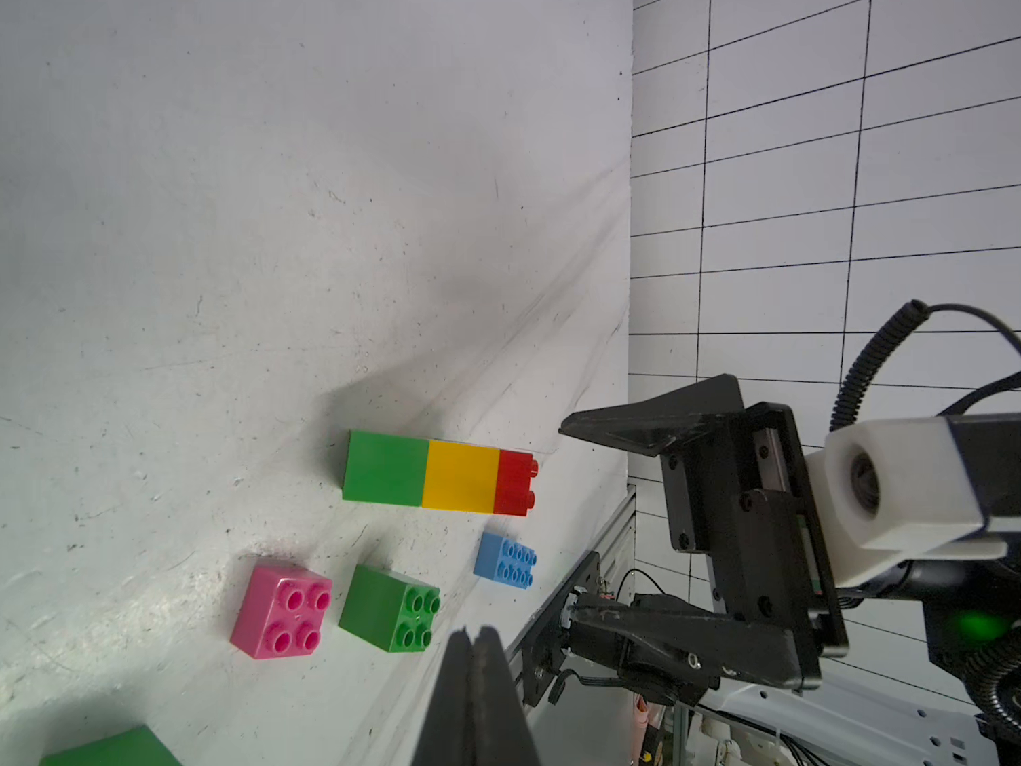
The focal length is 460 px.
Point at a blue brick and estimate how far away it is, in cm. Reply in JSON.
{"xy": [507, 561], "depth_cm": 36.8}
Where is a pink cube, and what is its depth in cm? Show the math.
Position in the image: (290, 595)
Edges: (243, 602), (320, 626)
Apparent span = √((320 - 243)² + (626 - 602)²) = 81 px
True span ≈ 3.6 cm
Depth = focal length · true span / apparent span = 460 · 3.6 / 81 = 20.4 cm
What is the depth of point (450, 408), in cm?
32.6
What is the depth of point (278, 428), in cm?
21.3
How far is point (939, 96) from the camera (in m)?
0.495
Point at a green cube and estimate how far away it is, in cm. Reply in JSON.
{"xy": [123, 764], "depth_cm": 15.3}
